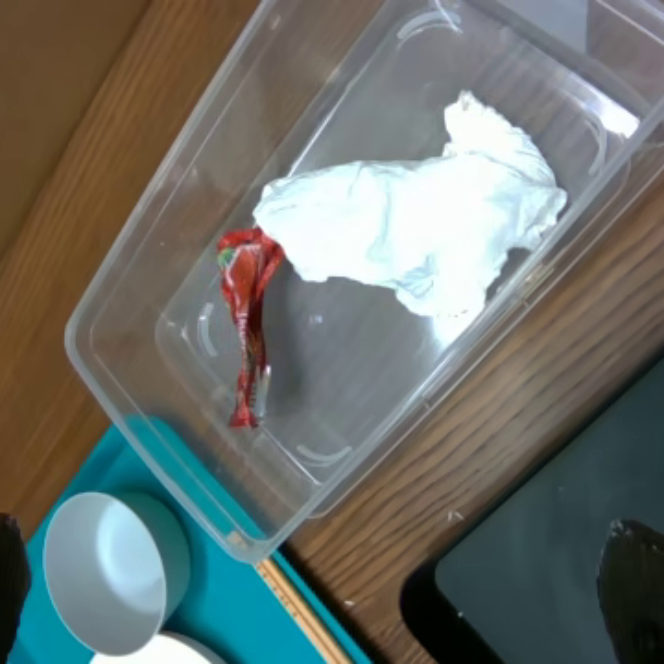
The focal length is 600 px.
Nearest to the fingers out of the teal tray at (231, 615) and the red wrapper at (248, 249)? Reply in plain English. Between the teal tray at (231, 615) and the red wrapper at (248, 249), the closer to the fingers is the red wrapper.
In this picture, the white tissue at (408, 227) is left of the gripper or right? Reply in plain English. Relative to the end effector, the white tissue at (408, 227) falls on the right.
Question for the scene: gripper goes 51cm ahead in its facing direction — is the white tissue at (408, 227) still beyond it? Return a boolean. False
